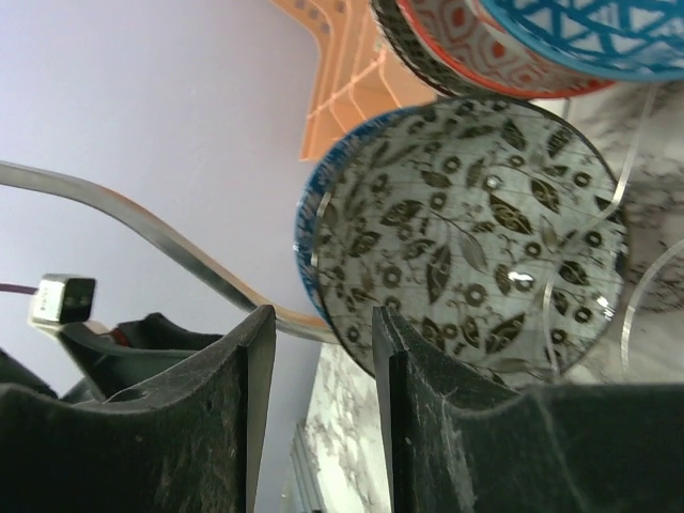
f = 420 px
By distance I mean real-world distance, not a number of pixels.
straight-line distance point (266, 200) to point (351, 395): 31.8 cm
line length point (204, 492) to point (550, 355): 14.5 cm
deeper object, point (55, 347) vs point (351, 395): Point (55, 347)
depth at point (148, 167): 60.1 cm
camera range to point (266, 200): 65.0 cm
depth of point (204, 492): 6.9 cm
